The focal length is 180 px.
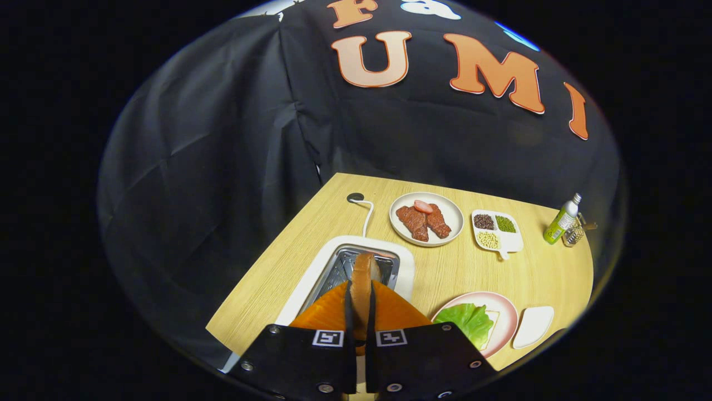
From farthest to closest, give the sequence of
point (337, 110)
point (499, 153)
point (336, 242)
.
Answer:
point (337, 110) > point (499, 153) > point (336, 242)

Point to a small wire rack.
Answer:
[575, 234]

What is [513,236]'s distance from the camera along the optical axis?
362 mm

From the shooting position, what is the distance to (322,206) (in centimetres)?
53.8

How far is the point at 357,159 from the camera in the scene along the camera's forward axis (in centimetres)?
83.7

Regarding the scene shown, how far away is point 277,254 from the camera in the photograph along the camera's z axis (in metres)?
0.405

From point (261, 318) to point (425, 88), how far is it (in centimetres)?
86.3

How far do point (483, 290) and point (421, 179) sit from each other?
571mm

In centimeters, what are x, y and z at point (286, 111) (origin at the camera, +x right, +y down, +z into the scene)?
(-32.5, -48.2, 64.3)

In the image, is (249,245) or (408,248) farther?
(249,245)

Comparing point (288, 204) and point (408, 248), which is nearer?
point (408, 248)

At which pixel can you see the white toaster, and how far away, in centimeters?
(311, 278), 19.0 centimeters

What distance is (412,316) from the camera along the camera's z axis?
0.083m

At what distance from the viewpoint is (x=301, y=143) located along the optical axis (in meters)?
0.771

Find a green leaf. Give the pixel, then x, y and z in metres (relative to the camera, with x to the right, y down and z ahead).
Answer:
[466,323], at (0.184, 0.230, 0.213)

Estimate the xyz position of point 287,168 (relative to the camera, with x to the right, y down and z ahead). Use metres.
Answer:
(-0.341, -0.213, 0.790)

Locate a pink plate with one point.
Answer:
(509, 309)

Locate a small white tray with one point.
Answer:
[533,326]

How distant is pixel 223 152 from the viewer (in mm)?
490

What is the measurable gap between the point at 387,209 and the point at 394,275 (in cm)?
33.8

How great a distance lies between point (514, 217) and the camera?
1.436 feet

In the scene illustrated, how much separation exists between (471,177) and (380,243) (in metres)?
0.598
